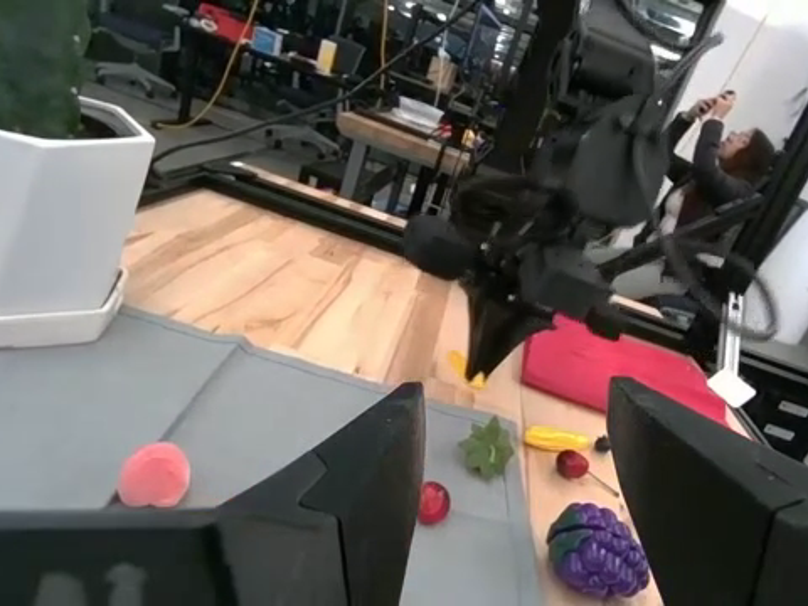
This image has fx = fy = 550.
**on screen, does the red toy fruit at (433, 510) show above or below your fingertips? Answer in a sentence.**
The red toy fruit at (433, 510) appears below the fingertips in the image.

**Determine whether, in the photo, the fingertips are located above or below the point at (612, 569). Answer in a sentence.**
In the photo, the fingertips are above the point at (612, 569).

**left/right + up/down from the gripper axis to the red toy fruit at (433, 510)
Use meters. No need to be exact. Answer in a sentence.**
To center the red toy fruit at (433, 510) on the tool axis, the gripper moves 0.03 m left and 0.17 m down.

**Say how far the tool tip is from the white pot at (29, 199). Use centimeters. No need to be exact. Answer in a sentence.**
The separation between the fingertips and the white pot at (29, 199) measures 32 cm.

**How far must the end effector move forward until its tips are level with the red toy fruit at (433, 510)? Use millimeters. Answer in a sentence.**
The fingertips would come level with the red toy fruit at (433, 510) after a forward move of 165 mm.

